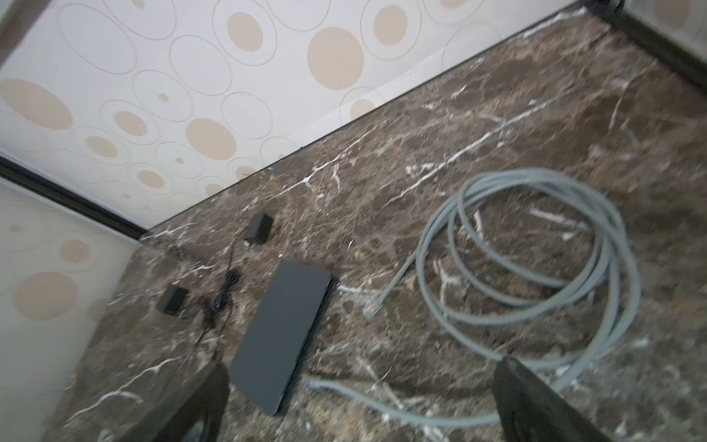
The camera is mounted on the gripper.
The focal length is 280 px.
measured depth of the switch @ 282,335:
34.5 centimetres
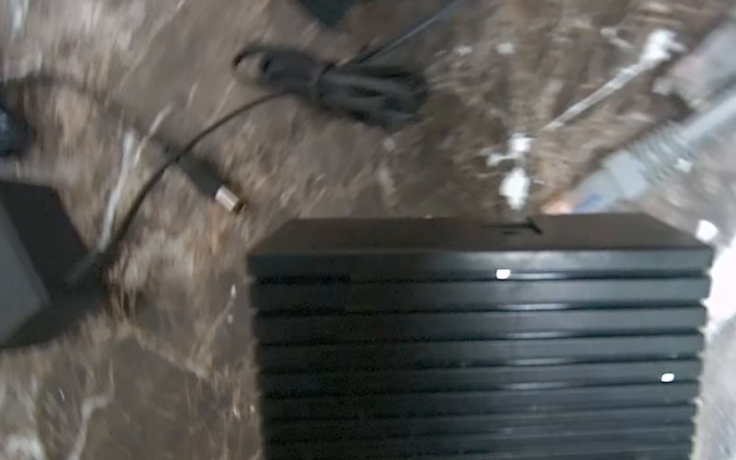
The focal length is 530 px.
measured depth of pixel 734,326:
13.4 centimetres
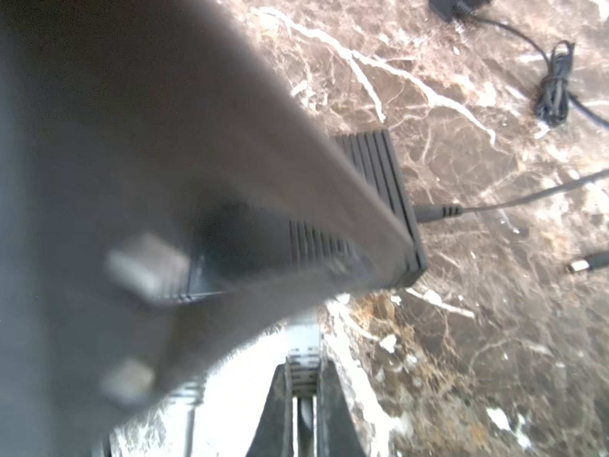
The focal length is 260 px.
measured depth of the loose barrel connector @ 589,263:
15.0 centimetres
